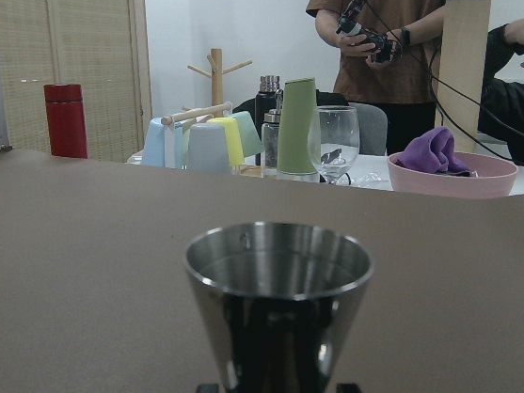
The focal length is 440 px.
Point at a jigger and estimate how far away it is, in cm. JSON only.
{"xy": [277, 287], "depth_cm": 13.3}
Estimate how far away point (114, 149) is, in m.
1.872
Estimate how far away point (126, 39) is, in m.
1.869
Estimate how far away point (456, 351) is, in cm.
24.9
